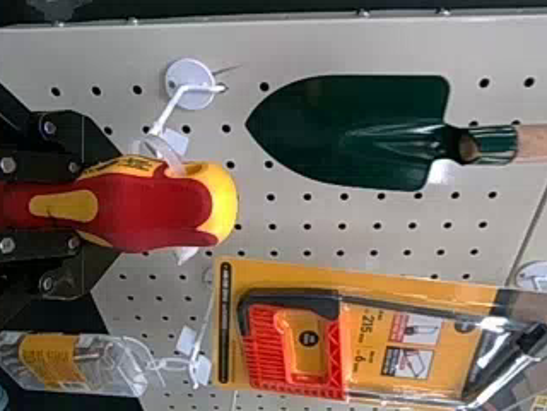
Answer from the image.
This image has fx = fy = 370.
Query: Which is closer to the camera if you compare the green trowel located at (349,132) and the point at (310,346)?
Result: green trowel located at (349,132)
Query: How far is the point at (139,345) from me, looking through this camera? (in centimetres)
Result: 26.7
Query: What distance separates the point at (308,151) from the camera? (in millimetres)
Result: 190
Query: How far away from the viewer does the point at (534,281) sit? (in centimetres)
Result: 32.5
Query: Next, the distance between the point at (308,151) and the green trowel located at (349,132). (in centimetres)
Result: 2.4
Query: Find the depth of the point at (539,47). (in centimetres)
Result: 22.5
